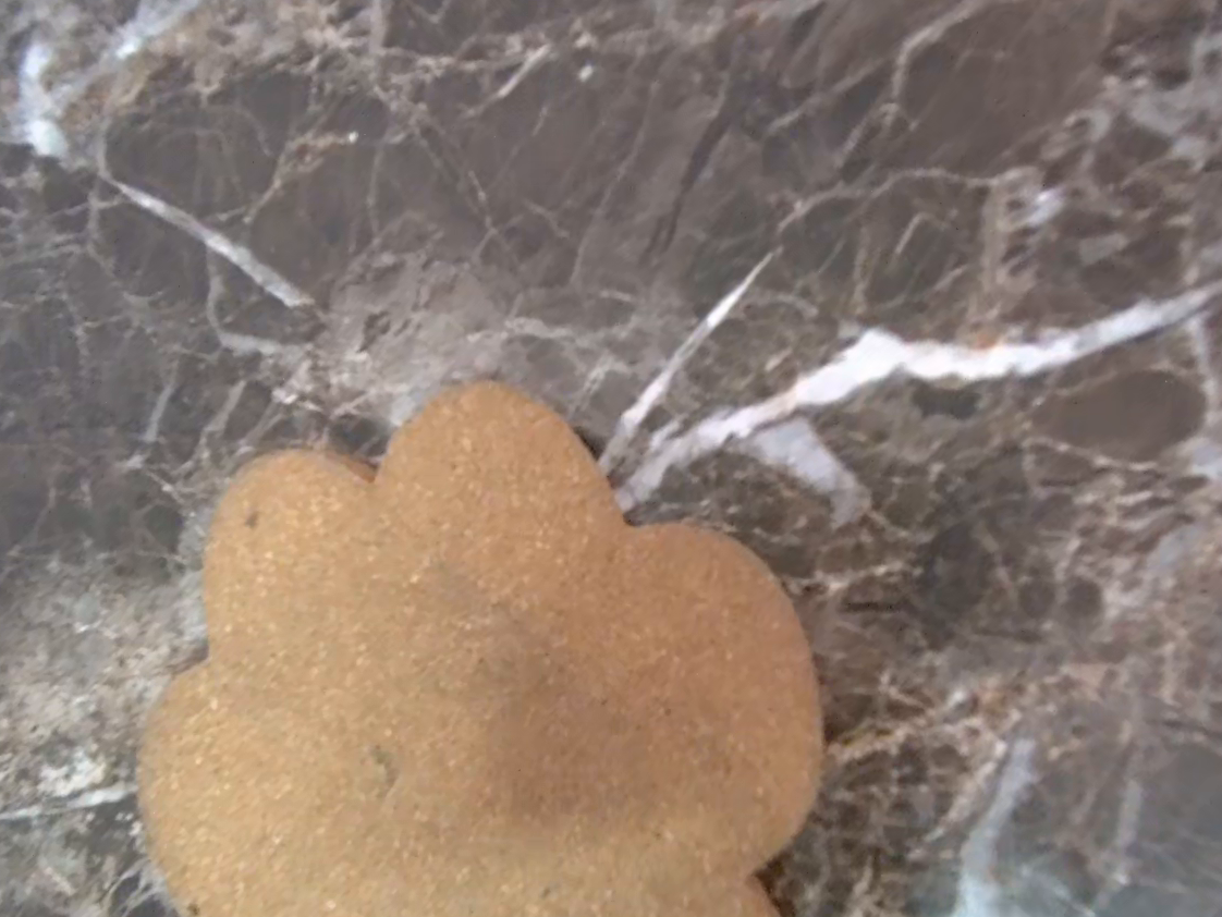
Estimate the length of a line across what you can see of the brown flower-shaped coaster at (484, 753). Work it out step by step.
Real span ≈ 11.6 cm
Edges: (146, 830), (821, 748)
Span in pixels = √((821 − 146)² + (830 − 748)²) = 680 px
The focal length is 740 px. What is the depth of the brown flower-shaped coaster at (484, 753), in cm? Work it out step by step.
Depth = focal length × real span ÷ span in pixels = 740 × 11.6 ÷ 680 = 12.6 cm
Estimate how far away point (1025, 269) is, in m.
0.10
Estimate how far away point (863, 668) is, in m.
0.11
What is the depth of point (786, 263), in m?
0.11
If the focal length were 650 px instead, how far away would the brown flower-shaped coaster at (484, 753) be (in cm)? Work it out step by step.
Depth = focal length × real span ÷ span in pixels = 650 × 11.6 ÷ 680 = 11.1 cm
